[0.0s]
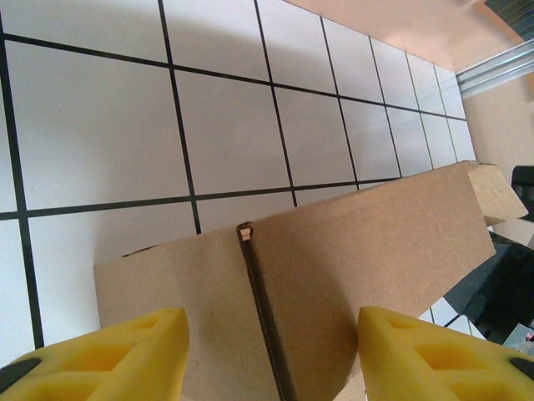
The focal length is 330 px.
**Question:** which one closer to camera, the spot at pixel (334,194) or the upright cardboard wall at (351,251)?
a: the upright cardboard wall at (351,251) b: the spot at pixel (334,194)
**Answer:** a

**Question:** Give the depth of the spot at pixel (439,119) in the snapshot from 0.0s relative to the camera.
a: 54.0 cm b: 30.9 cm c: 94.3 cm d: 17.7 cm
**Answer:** a

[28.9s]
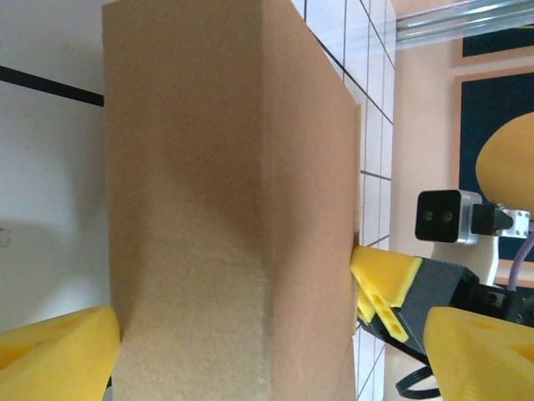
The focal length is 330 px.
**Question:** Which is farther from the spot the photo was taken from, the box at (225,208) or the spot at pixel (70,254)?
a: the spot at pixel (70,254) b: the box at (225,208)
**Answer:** a

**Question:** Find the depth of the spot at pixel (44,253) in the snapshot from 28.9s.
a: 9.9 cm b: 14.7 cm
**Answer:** a

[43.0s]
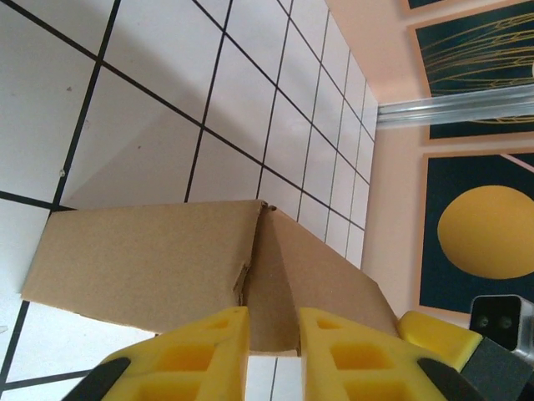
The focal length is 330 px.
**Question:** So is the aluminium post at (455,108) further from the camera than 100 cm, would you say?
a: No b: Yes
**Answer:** a

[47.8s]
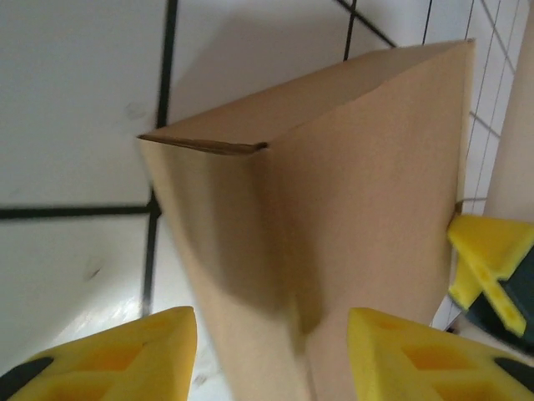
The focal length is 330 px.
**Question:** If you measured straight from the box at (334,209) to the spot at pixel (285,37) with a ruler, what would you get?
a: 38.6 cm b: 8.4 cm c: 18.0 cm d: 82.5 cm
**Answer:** b

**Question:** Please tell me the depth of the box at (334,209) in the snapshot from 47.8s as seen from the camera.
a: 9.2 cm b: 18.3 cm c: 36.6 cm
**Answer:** a

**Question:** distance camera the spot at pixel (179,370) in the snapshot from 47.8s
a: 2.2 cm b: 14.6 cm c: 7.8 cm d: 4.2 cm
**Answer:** c

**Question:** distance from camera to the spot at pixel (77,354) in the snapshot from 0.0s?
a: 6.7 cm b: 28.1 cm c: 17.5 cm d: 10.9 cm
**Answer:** a

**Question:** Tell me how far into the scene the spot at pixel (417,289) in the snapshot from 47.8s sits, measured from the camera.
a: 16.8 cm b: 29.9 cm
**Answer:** a

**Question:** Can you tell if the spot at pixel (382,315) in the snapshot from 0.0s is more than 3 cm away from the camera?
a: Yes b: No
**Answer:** a

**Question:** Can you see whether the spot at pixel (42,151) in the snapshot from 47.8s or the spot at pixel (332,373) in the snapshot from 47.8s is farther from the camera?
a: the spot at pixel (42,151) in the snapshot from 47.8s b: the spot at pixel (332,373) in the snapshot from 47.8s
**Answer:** b

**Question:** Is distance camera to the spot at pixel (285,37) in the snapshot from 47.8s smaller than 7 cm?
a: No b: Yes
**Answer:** a

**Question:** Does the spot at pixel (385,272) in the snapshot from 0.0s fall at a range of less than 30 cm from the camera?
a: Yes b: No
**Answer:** a

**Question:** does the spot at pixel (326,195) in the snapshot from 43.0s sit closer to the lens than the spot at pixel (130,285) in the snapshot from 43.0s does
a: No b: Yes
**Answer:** a

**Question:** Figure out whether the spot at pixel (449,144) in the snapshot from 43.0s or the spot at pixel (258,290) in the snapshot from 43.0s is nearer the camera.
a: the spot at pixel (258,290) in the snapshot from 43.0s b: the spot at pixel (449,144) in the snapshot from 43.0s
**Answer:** a

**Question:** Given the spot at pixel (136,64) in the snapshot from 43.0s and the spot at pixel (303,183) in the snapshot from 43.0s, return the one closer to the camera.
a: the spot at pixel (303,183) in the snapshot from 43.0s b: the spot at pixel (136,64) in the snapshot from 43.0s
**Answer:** b

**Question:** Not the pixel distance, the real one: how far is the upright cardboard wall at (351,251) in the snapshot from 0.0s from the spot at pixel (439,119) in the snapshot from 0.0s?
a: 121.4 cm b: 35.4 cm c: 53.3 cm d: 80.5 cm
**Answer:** c

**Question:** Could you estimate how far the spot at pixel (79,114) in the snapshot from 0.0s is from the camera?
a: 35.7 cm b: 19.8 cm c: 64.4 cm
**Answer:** b

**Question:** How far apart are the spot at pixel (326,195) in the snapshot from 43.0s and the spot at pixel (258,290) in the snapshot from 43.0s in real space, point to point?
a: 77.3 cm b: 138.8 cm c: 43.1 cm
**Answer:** c

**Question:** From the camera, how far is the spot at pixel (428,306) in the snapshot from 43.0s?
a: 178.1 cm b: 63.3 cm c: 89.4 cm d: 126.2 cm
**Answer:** b

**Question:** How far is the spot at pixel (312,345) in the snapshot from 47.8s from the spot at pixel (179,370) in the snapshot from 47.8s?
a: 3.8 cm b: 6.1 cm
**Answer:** a

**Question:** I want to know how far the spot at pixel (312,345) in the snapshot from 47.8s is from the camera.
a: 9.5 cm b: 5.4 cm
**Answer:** a

